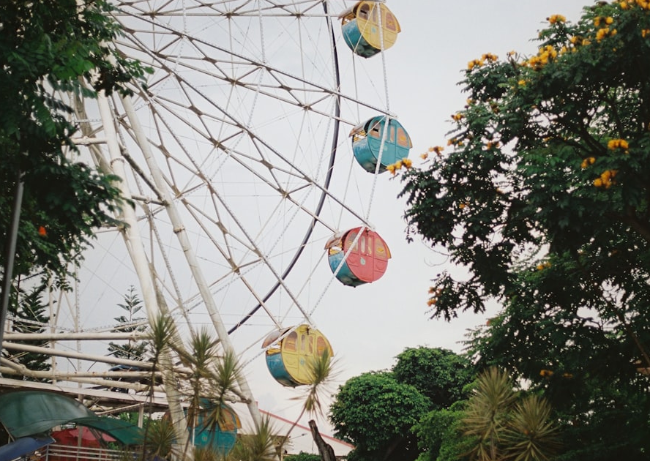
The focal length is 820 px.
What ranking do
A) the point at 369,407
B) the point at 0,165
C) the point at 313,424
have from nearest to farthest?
the point at 0,165 < the point at 313,424 < the point at 369,407

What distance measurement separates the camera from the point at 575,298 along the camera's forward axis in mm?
15627

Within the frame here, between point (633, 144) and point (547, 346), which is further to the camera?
point (547, 346)

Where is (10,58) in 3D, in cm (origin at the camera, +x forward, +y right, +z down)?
(890, -341, -187)

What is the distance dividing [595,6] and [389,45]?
6.80 meters

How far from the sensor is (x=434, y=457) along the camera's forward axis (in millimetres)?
24718

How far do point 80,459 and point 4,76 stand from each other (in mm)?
8922

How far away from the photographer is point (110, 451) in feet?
39.6

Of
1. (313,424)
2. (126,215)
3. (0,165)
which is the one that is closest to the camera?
(0,165)

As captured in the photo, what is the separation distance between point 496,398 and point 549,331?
471 centimetres

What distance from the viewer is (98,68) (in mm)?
11338

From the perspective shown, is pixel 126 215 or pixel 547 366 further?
pixel 547 366

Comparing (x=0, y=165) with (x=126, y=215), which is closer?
(x=0, y=165)

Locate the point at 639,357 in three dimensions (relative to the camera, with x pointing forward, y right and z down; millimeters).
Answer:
(14536, 5520, 2230)

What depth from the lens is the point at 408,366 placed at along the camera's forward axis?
3402cm

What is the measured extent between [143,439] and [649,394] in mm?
10224

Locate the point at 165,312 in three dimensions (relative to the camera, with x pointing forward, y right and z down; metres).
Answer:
(10.46, -2.03, 1.05)

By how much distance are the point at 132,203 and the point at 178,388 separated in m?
2.46

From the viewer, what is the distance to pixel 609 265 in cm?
1523

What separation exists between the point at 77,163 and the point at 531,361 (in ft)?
32.1

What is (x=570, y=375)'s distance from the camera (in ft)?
50.3

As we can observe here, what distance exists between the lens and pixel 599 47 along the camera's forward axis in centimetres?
1273

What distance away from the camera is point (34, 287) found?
2666 cm
